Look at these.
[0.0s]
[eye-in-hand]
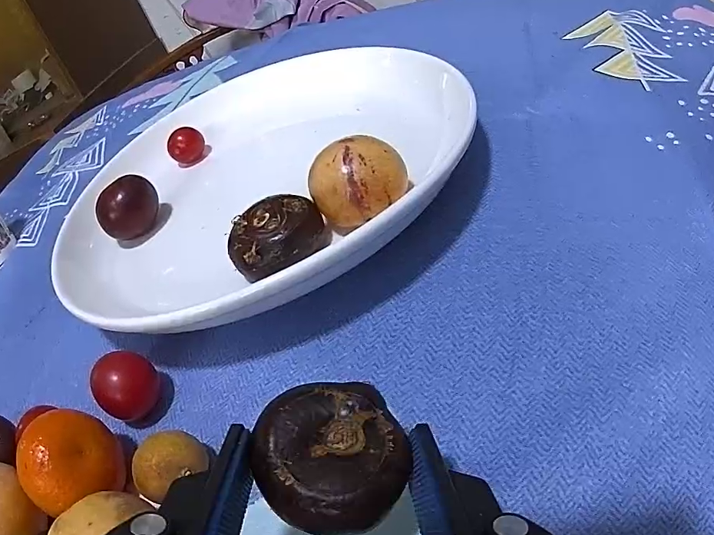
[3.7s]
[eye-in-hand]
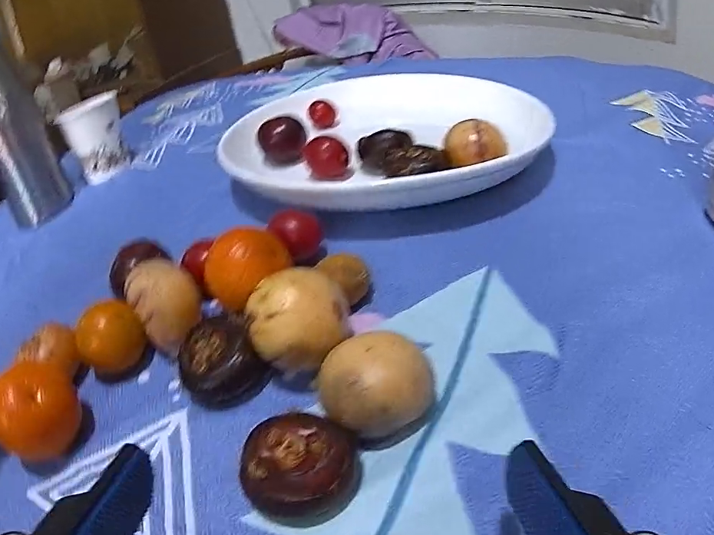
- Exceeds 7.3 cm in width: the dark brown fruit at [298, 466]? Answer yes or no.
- no
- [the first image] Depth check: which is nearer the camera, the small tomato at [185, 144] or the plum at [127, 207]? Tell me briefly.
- The plum sits closer.
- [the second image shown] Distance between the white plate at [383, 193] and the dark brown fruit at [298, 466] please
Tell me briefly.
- I get 16.0 cm.
